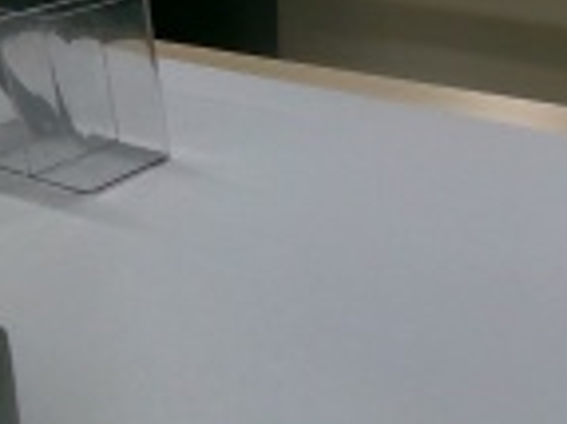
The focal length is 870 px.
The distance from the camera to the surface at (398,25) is 1.74 metres.
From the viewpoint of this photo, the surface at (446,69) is 1.72 metres away.
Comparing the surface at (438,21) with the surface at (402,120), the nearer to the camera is the surface at (402,120).
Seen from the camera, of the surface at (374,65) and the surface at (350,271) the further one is the surface at (374,65).
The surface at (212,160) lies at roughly 0.46 metres from the camera.
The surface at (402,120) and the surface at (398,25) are 1.30 metres apart.
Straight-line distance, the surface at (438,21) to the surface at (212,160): 1.32 metres.
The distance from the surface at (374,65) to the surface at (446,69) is 0.16 metres.
